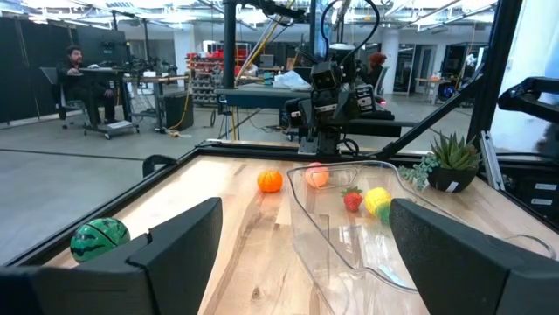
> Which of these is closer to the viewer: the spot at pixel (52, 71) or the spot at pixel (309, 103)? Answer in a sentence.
For the spot at pixel (52, 71) versus the spot at pixel (309, 103), closer to the camera is the spot at pixel (309, 103).
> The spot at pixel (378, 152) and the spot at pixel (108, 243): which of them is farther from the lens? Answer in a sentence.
Looking at the spot at pixel (378, 152) and the spot at pixel (108, 243), the one further back is the spot at pixel (378, 152).
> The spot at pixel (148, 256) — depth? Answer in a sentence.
The spot at pixel (148, 256) has a depth from the camera of 2.4 inches.
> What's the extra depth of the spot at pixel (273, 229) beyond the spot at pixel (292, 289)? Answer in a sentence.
Subtracting the depth of the spot at pixel (292, 289) from that of the spot at pixel (273, 229) gives 4.4 inches.
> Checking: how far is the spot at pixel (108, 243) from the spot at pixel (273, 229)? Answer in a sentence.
A straight line from the spot at pixel (108, 243) to the spot at pixel (273, 229) would be 8.7 inches long.
